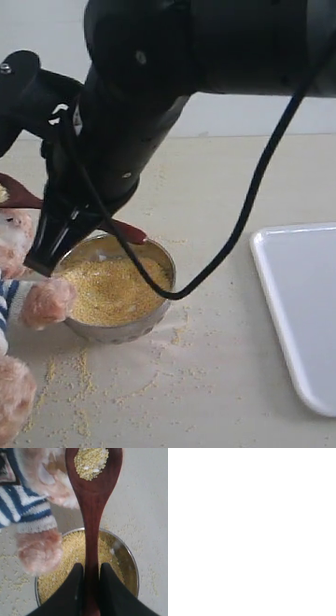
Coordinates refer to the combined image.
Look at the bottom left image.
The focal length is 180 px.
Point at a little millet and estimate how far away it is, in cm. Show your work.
Position in the image: (90, 458)
Opposite edges: (74, 464), (105, 464)
Span in pixels = 105 - 74 = 31 px
True span ~ 1.9 cm
Depth = focal length * true span / span in pixels = 180 * 1.9 / 31 = 11.0 cm
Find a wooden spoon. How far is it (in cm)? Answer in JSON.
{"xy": [92, 499], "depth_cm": 10.9}
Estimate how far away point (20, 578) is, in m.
0.27
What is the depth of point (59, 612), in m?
0.07
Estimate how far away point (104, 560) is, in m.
0.27
